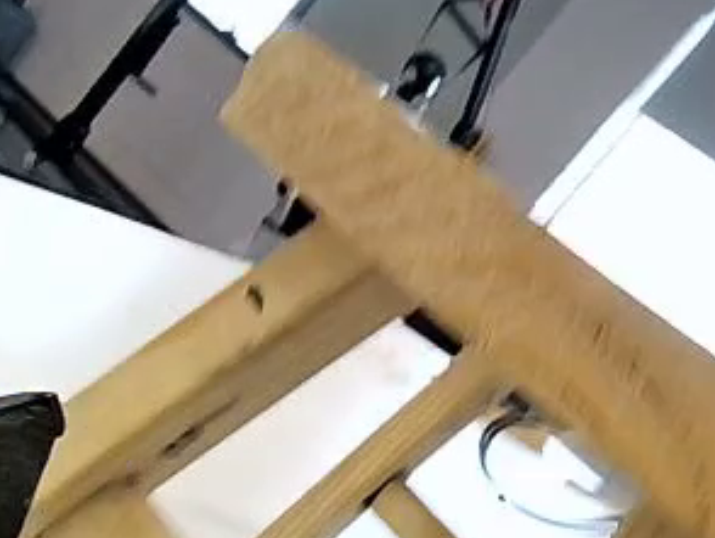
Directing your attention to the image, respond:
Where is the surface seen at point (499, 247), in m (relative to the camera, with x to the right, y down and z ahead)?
(0.032, -0.005, 0.163)

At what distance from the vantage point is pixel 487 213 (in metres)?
0.165

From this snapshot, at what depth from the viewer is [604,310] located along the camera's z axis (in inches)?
6.00

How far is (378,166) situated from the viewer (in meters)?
0.176

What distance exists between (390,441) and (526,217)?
0.701ft

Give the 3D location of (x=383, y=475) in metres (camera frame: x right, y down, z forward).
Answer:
(0.012, 0.100, 0.349)

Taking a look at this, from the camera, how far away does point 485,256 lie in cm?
16.4

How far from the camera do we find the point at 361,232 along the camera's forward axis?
17.4 cm

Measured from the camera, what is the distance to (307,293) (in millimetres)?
199

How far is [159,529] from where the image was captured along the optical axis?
210 mm

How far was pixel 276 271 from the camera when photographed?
0.670ft

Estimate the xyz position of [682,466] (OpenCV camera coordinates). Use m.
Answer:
(0.067, 0.041, 0.143)

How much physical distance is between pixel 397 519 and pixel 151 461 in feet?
0.552

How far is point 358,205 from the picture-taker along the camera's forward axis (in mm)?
176
